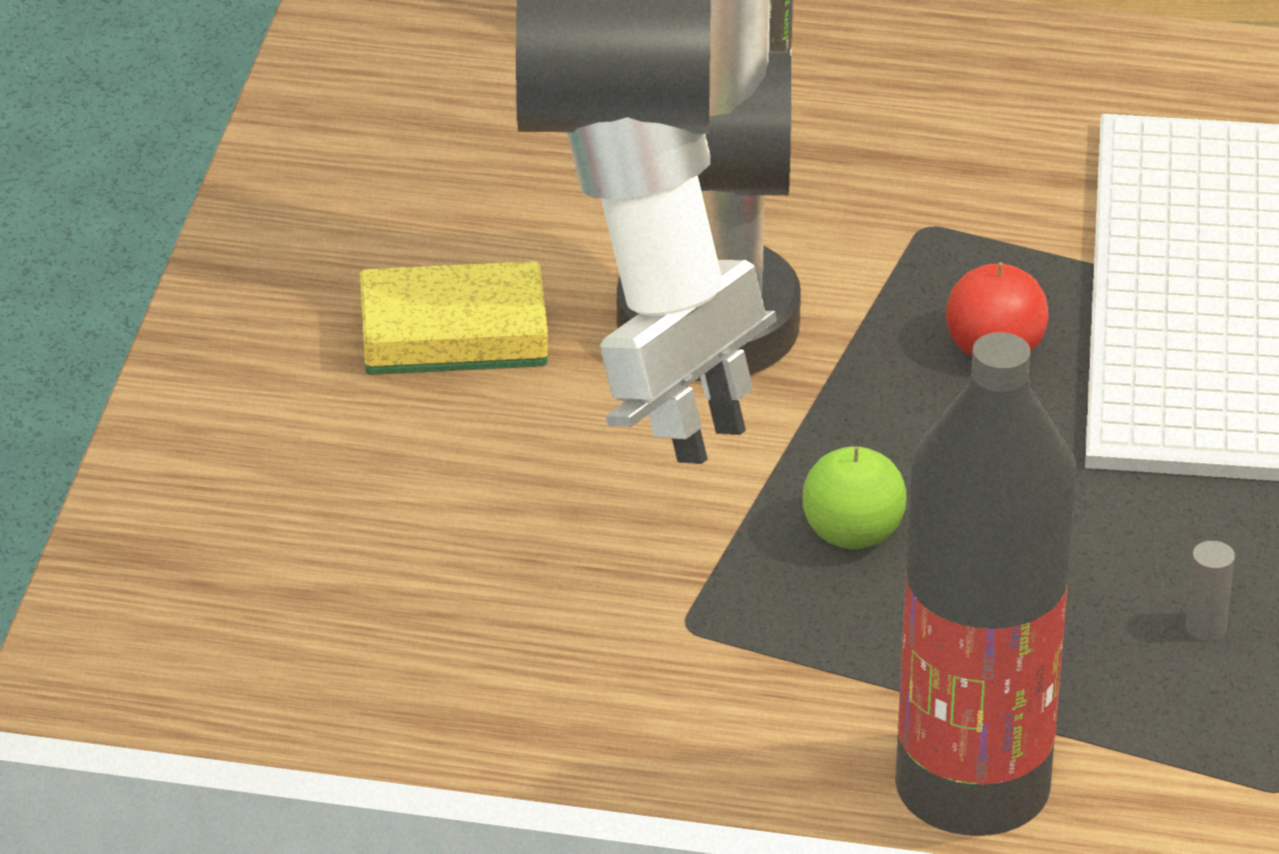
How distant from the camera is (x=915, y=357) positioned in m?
2.926

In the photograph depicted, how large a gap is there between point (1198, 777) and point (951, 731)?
170 millimetres

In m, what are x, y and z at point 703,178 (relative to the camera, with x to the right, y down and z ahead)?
(0.039, -0.151, 2.824)

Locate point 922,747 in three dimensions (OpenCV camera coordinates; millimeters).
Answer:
(157, 177, 2573)

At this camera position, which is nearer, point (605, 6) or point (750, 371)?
point (605, 6)

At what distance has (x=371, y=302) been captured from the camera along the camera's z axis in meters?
2.923

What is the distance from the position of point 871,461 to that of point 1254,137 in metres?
0.474

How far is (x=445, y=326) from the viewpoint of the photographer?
2.905 metres

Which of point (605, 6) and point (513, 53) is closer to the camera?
point (605, 6)

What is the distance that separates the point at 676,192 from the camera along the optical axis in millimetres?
2339

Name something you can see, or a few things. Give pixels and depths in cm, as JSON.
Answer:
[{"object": "keyboard", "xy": [1185, 299], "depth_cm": 294.5}, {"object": "sponge", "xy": [453, 318], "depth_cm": 291.1}]

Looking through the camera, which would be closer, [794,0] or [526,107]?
[526,107]

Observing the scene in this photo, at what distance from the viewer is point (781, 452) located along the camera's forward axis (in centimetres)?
285.5

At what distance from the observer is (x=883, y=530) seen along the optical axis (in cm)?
275.8

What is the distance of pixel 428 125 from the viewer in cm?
312.0

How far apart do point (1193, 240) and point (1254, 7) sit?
5.805 ft

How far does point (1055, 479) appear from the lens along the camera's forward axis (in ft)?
8.067

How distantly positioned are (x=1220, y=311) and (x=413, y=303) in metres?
0.509
